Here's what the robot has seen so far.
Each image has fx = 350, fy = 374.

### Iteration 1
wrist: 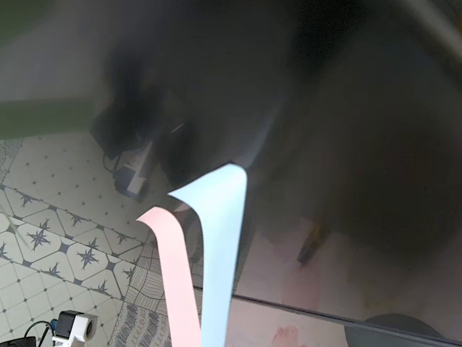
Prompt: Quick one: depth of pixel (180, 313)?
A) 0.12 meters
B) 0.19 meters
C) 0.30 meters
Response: B)

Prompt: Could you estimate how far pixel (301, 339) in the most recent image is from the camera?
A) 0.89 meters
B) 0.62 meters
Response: B)


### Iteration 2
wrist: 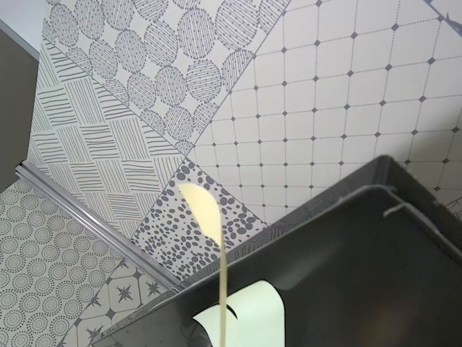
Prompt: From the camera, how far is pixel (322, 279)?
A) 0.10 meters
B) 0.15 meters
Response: B)

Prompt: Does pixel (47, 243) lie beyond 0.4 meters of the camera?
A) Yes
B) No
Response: A)

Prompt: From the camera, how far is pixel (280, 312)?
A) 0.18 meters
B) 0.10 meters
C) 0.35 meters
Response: A)

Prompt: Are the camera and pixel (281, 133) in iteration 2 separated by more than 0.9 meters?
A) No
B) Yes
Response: A)


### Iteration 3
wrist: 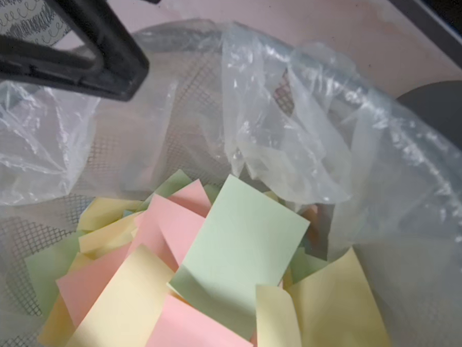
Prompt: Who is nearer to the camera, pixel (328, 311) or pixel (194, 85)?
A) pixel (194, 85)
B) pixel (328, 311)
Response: A)

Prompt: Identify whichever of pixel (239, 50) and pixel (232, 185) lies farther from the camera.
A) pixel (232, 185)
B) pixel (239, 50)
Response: A)

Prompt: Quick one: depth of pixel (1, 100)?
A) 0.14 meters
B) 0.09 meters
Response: A)

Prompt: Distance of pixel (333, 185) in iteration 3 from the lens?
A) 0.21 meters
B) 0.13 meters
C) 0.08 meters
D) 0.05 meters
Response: B)


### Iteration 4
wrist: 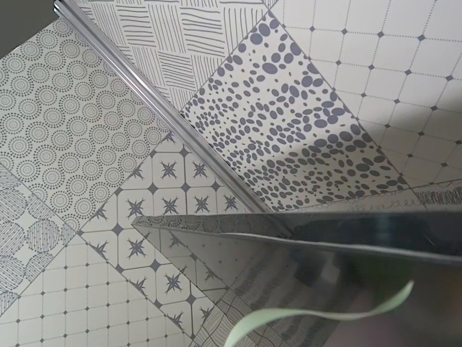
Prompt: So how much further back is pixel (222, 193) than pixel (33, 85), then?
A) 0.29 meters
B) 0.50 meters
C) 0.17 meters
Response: C)

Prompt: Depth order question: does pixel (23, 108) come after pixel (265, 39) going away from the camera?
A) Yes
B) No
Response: A)

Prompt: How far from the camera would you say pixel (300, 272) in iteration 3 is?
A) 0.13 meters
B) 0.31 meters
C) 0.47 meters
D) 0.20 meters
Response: D)

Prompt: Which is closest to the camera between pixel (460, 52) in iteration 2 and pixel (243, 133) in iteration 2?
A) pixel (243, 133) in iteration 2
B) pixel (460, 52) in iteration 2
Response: B)


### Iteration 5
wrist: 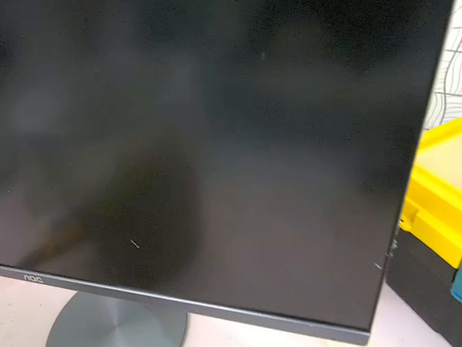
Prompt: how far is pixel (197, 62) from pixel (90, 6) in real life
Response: 0.06 meters.

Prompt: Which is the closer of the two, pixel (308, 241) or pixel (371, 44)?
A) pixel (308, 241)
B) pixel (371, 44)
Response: B)

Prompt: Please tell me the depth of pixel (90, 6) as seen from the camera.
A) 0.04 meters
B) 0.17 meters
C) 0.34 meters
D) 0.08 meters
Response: B)


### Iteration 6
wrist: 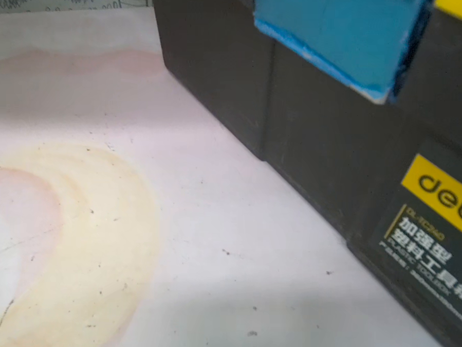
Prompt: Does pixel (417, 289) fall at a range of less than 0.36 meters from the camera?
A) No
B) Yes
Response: B)

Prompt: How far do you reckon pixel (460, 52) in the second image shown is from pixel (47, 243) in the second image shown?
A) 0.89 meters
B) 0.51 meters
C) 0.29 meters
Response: A)

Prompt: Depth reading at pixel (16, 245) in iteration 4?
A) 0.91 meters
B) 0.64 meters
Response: B)

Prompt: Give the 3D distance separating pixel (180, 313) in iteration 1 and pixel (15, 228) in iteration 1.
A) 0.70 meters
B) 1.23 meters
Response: A)

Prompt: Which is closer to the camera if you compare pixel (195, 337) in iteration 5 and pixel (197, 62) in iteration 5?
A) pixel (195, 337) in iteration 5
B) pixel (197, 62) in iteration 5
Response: B)

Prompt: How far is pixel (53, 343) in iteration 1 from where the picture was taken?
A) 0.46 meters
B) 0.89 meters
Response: A)

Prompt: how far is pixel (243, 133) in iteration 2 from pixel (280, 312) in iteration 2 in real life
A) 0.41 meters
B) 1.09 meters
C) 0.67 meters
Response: A)

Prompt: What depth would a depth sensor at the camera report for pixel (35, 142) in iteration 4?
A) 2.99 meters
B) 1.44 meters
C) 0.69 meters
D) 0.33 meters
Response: C)

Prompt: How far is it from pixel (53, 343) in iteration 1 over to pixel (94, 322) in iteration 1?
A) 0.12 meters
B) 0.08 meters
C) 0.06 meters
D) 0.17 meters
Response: C)

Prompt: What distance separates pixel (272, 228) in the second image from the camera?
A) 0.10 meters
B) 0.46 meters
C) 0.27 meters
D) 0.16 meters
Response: D)

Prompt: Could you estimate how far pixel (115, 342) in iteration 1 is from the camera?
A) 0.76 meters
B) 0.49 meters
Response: A)

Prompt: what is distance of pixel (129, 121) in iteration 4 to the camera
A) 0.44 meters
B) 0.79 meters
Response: B)

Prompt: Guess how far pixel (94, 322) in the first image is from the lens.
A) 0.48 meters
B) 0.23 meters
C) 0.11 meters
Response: A)

